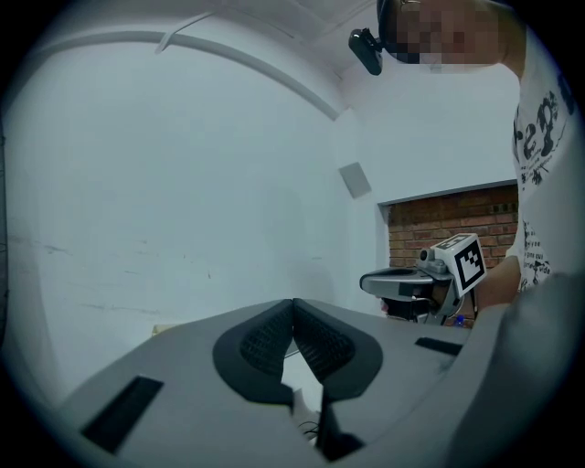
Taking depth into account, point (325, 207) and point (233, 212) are 50.7 centimetres apart.
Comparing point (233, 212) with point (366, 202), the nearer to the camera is point (233, 212).
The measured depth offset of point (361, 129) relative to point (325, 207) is 15.4 centimetres.
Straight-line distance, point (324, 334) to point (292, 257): 53.8 centimetres.
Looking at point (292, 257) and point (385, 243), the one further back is point (385, 243).
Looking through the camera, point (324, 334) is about 6.9 centimetres away.
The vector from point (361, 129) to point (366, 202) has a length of 65.6 centimetres.
